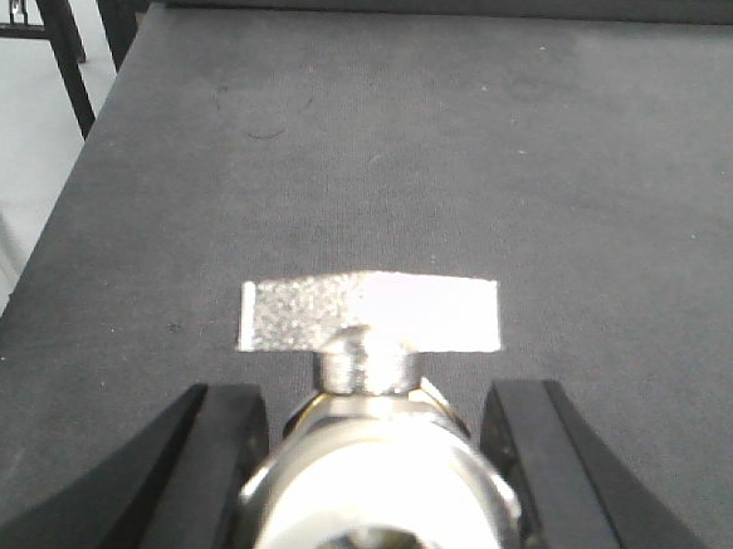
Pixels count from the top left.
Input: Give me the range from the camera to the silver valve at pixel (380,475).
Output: Approximately 91 millimeters.
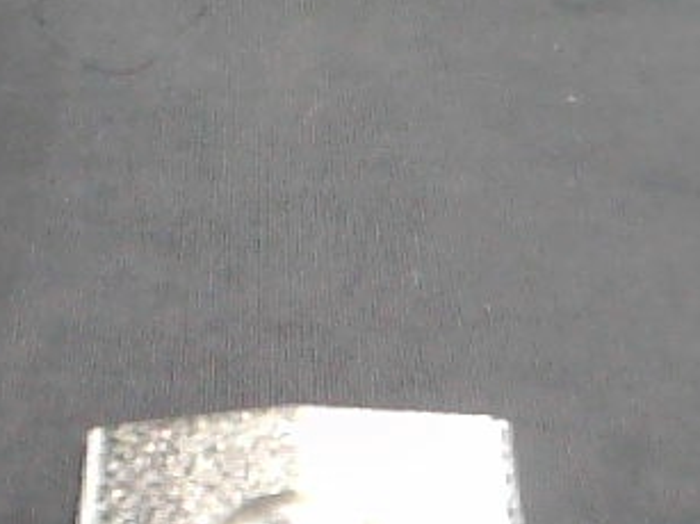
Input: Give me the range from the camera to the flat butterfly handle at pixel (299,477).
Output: Approximately 113 millimeters.
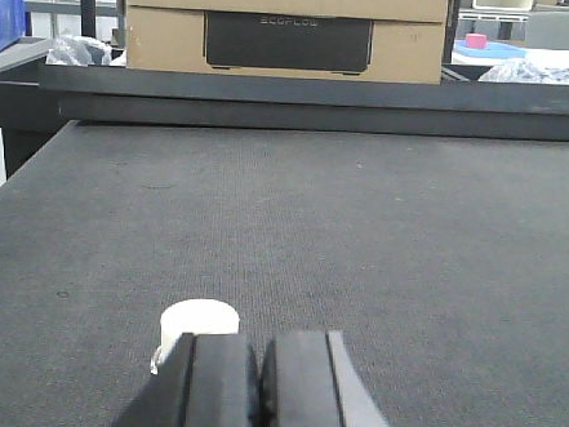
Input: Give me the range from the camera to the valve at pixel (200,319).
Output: Approximately 389 millimeters.
